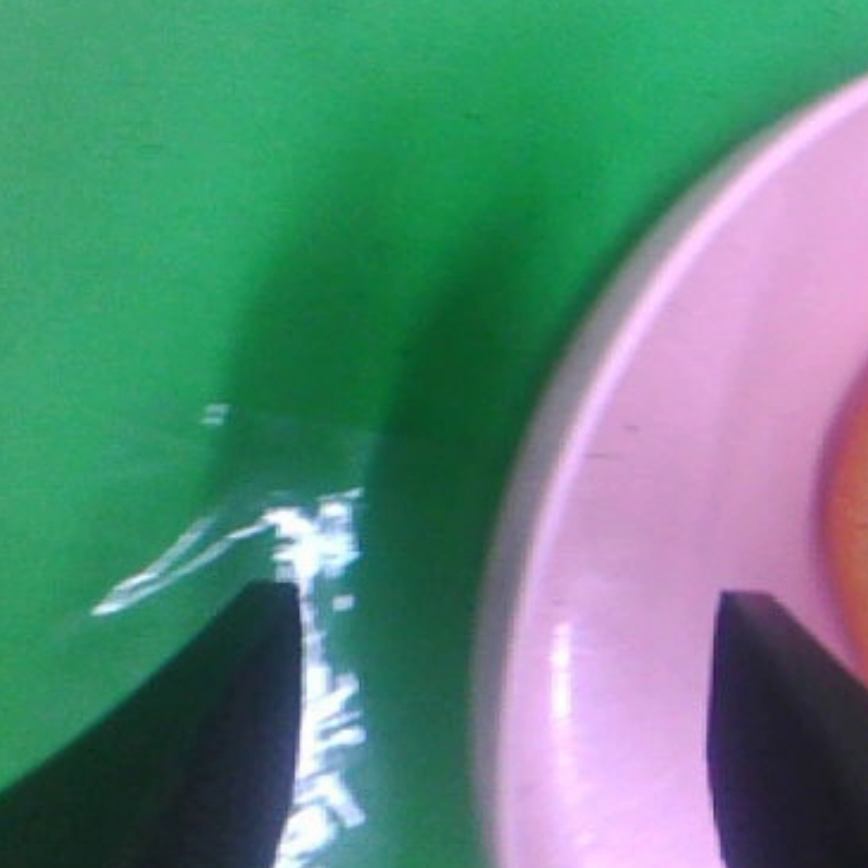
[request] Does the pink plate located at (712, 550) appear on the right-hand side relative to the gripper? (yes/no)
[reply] yes
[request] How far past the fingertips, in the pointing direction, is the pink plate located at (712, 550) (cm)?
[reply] 7.1
